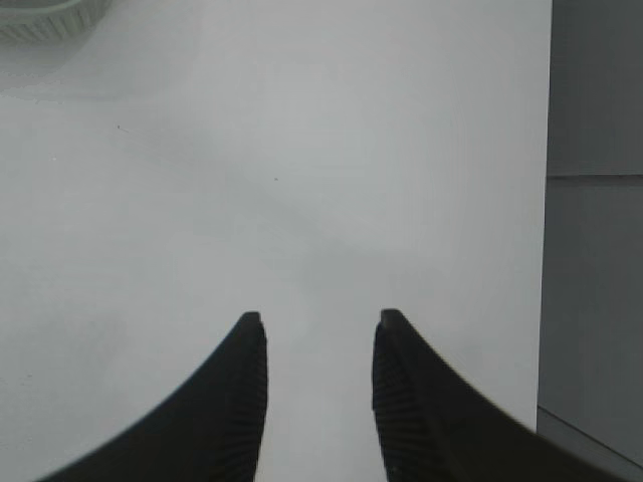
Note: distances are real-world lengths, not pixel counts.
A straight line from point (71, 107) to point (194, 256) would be 4.4 inches long.
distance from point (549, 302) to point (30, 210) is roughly 24.8 inches
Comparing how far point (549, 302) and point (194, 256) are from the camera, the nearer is point (194, 256).
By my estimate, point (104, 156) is 11.7 inches from the camera.
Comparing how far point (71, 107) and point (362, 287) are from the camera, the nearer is point (71, 107).
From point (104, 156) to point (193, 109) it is 2.3 inches.
